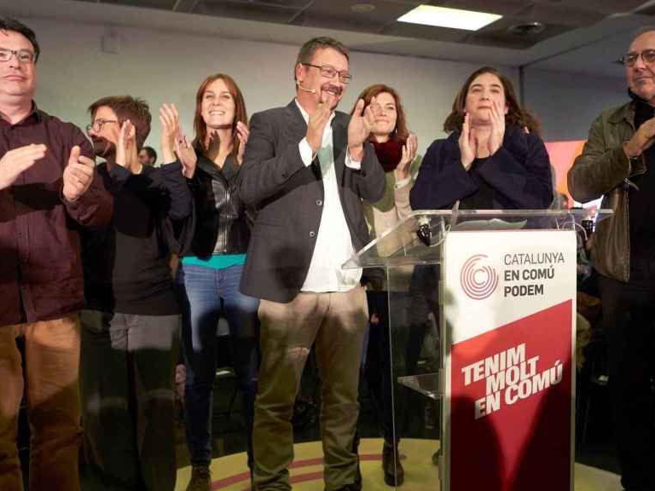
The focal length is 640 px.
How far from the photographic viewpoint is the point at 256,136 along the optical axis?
8.13ft

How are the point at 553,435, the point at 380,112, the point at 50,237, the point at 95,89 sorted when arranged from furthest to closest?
the point at 95,89
the point at 380,112
the point at 50,237
the point at 553,435

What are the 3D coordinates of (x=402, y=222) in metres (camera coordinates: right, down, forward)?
(0.19, -0.06, 1.61)

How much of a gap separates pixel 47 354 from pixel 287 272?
2.80ft

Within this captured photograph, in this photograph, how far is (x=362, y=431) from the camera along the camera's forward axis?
12.1ft

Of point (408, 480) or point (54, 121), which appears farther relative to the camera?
point (54, 121)

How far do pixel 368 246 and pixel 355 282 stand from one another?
2.60 ft

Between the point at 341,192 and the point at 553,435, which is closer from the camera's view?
the point at 553,435

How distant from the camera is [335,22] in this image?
24.4 feet

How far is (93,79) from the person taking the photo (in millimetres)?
7250

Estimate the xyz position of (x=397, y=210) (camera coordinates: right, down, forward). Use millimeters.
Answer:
(367, -182, 3362)

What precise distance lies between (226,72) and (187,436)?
19.6 ft

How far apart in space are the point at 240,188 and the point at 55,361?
0.87 meters

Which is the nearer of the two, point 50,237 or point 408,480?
point 408,480

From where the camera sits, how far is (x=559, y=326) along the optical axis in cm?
172

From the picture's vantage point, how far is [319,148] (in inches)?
90.3

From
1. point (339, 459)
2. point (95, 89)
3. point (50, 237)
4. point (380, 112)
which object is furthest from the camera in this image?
point (95, 89)

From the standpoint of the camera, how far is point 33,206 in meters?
2.04

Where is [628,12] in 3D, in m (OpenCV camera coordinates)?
(3.39, -2.63, 7.18)

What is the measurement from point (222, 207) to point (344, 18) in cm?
509

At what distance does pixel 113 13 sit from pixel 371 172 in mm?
5479

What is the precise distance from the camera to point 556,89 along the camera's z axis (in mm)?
9787

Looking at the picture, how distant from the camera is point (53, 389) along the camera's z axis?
2051 millimetres
